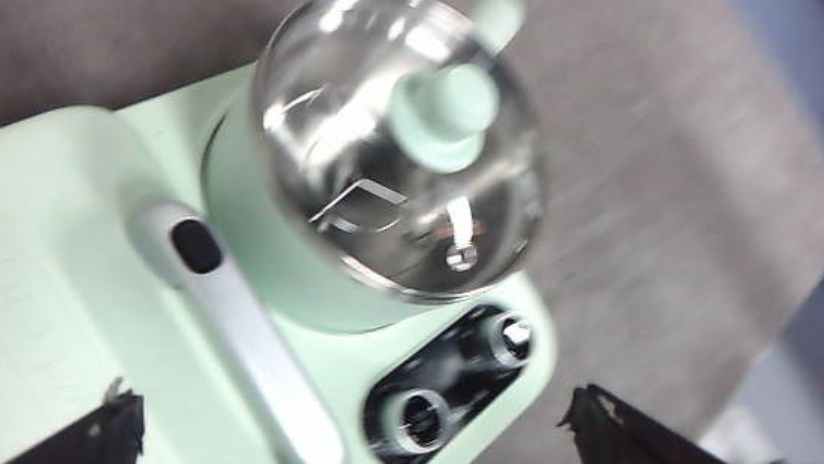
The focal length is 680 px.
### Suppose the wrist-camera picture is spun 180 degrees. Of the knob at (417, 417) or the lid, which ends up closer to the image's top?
the knob

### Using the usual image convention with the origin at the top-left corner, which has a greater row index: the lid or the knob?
the knob

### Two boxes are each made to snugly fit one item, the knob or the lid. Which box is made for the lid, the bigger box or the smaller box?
the bigger box

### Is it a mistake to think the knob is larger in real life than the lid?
yes

